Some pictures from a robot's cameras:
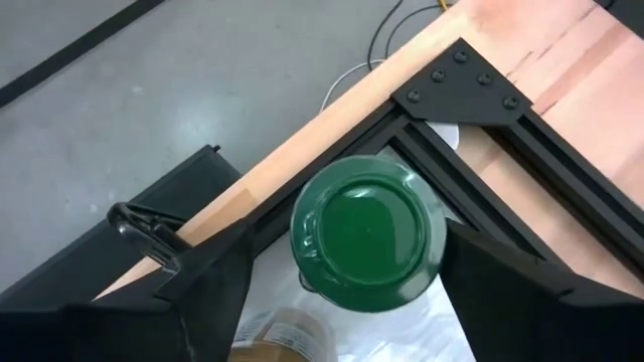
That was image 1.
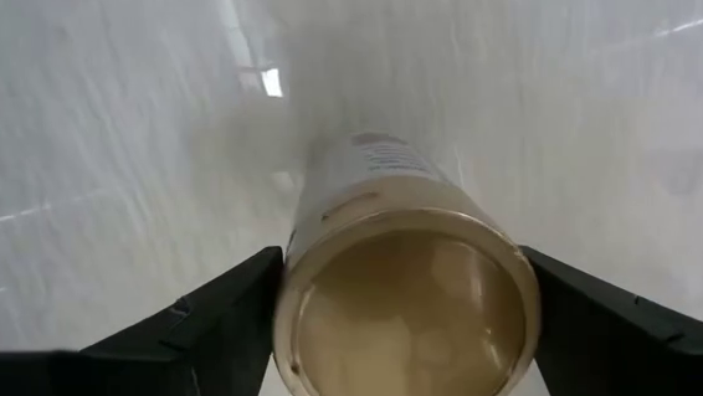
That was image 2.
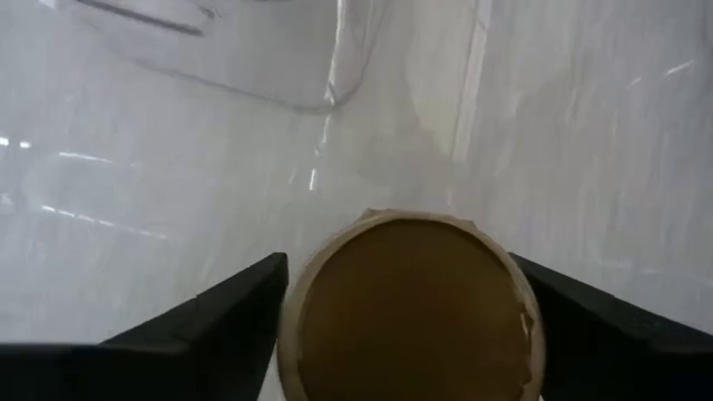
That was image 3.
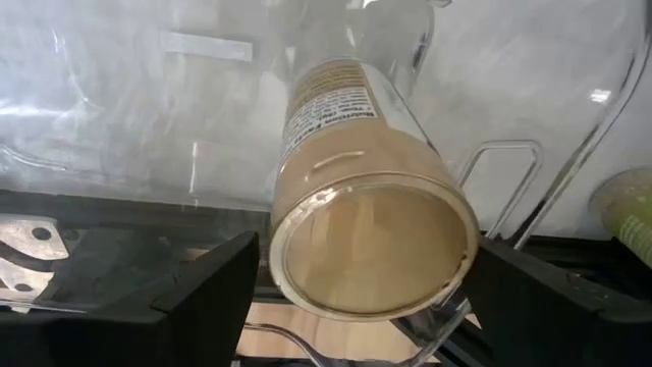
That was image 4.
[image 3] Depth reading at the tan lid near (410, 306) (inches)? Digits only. 3.2
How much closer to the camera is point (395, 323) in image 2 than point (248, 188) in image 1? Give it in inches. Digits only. 4.8
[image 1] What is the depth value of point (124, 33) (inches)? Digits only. 47.5
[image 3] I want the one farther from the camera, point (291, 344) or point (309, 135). point (309, 135)
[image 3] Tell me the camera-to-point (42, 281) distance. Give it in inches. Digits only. 7.4
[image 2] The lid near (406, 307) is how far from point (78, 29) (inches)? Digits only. 7.0
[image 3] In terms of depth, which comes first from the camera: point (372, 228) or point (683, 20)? point (372, 228)
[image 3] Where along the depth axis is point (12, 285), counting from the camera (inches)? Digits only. 7.4
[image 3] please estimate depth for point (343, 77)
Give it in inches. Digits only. 7.9
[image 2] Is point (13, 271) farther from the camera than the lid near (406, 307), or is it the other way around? point (13, 271)
